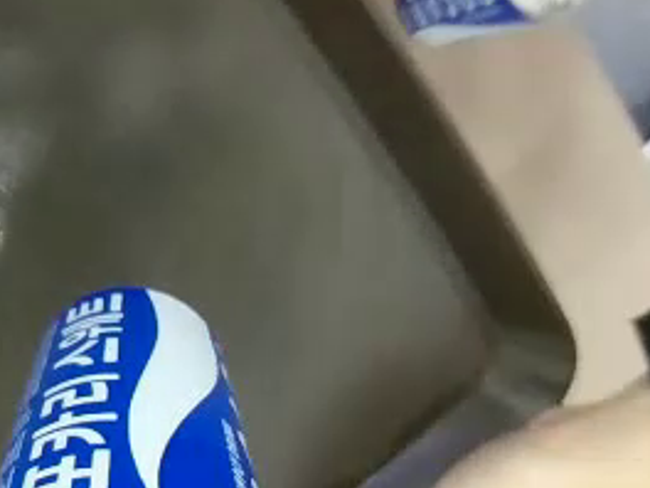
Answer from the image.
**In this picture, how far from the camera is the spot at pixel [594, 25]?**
Roughly 148.6 centimeters.

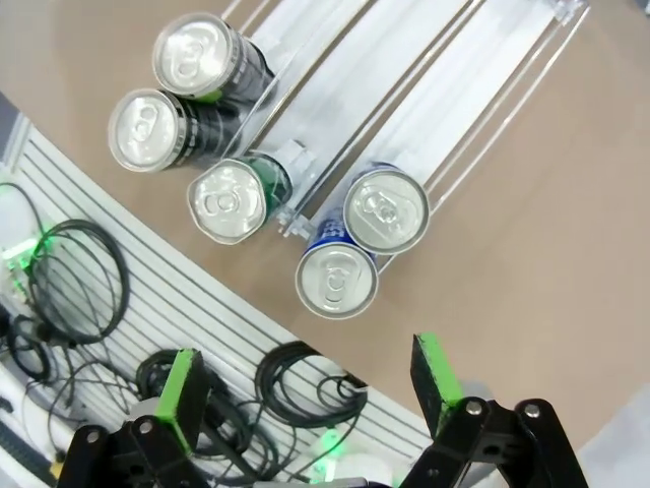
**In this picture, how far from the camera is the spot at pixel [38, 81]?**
Roughly 32.9 centimeters.

